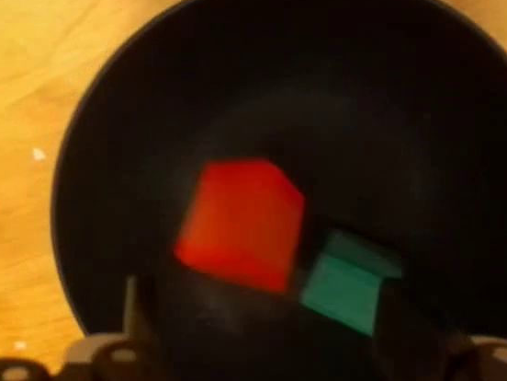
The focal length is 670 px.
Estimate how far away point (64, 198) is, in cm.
24.2
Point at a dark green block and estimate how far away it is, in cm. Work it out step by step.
Pixel: (345, 293)
Edges: (332, 320), (366, 248)
Size in pixels = sqrt((366 - 332)^2 + (320 - 248)^2) = 80 px
True size: about 3.2 cm
Distance = focal length * true size / size in pixels = 670 * 3.2 / 80 = 26.8 cm
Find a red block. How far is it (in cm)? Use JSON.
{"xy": [244, 225], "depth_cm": 24.4}
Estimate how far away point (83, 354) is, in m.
0.13
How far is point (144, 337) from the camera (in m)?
0.13
